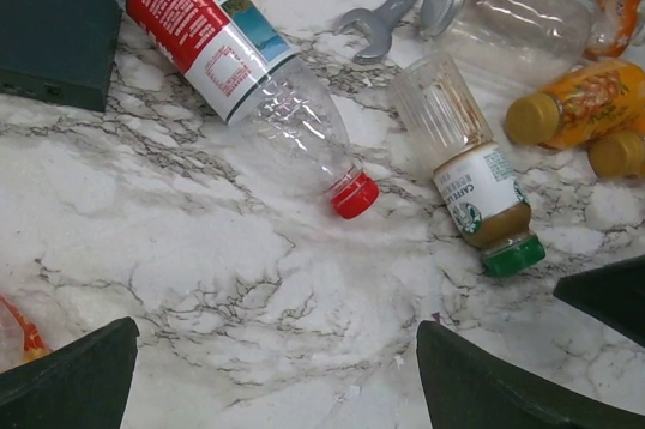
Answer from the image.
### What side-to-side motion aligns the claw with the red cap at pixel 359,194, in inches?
It's 1.9 in right.

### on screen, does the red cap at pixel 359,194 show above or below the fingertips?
In the camera image, the red cap at pixel 359,194 is above the fingertips.

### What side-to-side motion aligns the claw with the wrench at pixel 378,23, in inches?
It's 2.9 in right.

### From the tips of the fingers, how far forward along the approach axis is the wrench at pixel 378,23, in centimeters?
Roughly 33.0 cm.

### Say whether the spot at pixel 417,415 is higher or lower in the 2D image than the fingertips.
The spot at pixel 417,415 is lower in the 2D image.

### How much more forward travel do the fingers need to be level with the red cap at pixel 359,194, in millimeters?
157 mm ahead.

